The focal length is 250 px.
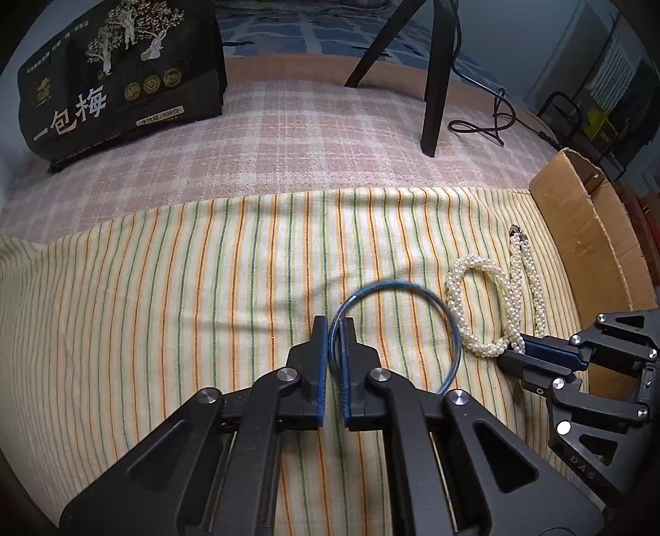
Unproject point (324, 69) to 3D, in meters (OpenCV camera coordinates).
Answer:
(-0.009, -0.233, 0.247)

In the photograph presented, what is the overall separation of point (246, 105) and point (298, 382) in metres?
0.225

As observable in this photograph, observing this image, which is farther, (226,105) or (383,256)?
(226,105)

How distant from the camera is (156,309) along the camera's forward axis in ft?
0.349

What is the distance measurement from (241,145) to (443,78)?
17.4 cm

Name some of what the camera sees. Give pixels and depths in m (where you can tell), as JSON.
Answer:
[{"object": "striped cloth", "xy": [185, 288], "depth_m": 0.114}, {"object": "cable", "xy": [496, 129]}, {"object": "thin blue bangle", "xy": [449, 317]}, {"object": "necklace", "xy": [487, 309]}, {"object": "dark printed bag", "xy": [120, 78]}]

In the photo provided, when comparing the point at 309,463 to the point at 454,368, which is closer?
the point at 309,463

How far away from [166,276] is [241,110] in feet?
0.525

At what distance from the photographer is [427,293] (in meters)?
0.130

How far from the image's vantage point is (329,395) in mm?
105

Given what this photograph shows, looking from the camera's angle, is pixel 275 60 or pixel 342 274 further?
pixel 275 60

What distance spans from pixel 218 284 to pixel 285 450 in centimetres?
8.7

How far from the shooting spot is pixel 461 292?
136 millimetres

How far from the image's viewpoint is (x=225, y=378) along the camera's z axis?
0.327ft

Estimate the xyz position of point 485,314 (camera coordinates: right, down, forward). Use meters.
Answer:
(0.094, 0.033, 0.132)

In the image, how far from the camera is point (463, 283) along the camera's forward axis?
13.9 centimetres

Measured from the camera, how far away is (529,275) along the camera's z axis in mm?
149

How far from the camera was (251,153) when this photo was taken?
6.38 inches
